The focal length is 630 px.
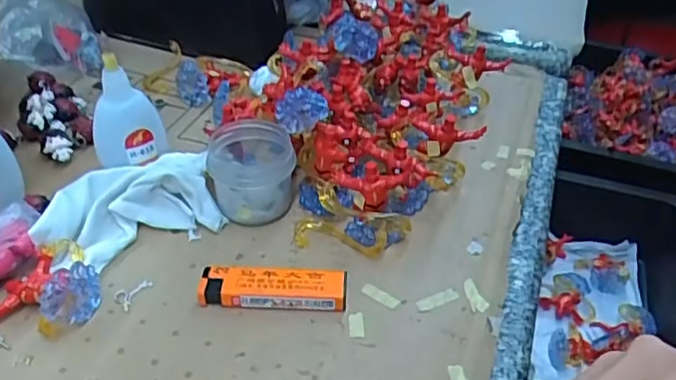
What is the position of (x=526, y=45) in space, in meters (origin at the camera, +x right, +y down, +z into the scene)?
(0.182, -0.140, 0.607)

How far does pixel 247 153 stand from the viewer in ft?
1.436

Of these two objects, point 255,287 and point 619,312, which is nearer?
point 255,287

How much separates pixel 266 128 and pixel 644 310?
46.7 centimetres

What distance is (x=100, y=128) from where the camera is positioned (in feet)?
1.358

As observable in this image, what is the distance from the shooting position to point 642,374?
21.3 cm

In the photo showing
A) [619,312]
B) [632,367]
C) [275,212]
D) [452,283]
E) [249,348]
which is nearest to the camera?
[632,367]

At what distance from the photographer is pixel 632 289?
0.689 meters

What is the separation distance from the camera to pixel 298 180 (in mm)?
422

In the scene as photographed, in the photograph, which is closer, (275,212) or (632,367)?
(632,367)

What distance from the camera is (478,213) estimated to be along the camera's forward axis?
409 mm

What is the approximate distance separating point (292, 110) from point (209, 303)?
0.135m

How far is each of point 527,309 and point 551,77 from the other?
29.7 centimetres

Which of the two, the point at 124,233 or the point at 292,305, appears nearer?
the point at 292,305

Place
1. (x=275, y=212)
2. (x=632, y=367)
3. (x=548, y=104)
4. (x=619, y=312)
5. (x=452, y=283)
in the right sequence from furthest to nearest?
(x=619, y=312) > (x=548, y=104) > (x=275, y=212) > (x=452, y=283) > (x=632, y=367)

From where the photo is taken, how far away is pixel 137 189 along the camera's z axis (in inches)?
15.32

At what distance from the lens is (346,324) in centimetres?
33.8

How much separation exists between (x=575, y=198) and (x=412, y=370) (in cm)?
46.6

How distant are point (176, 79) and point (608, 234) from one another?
0.508 meters

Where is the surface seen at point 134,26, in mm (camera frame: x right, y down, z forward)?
(-220, -176, 680)

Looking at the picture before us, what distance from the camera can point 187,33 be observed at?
64.6cm

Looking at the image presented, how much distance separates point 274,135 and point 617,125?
0.574 meters

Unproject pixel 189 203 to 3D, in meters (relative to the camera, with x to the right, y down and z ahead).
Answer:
(-0.094, 0.009, 0.400)
